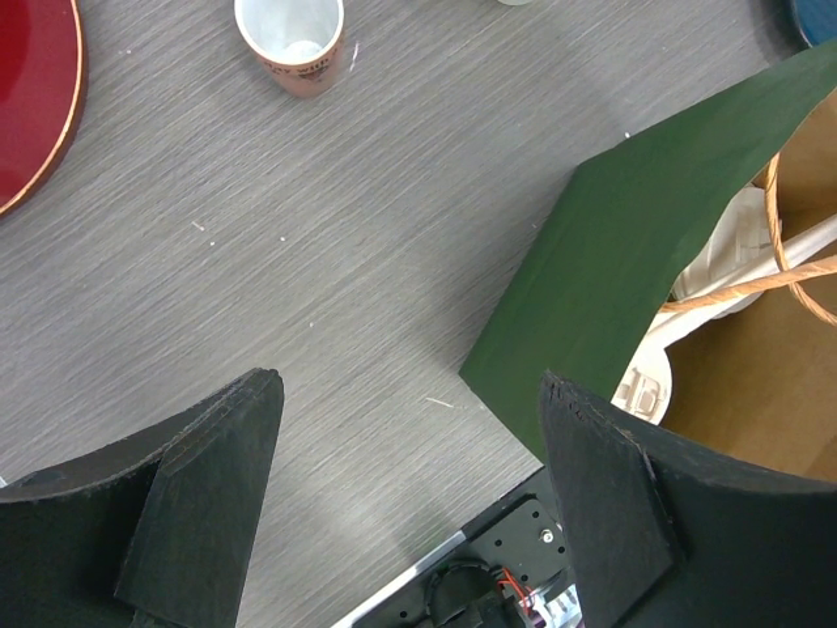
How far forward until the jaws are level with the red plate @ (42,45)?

The approach-axis offset between the TCP and the red plate @ (42,45) is 32.8 centimeters.

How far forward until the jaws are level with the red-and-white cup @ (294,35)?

The approach-axis offset between the TCP and the red-and-white cup @ (294,35) is 34.1 centimeters.

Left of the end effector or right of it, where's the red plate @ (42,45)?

For alignment with the red plate @ (42,45), the direction of travel is left.

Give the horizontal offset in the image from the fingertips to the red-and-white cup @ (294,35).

Centering the tool tip on the red-and-white cup @ (294,35) calls for a sideways translation of 9.1 centimeters to the left.

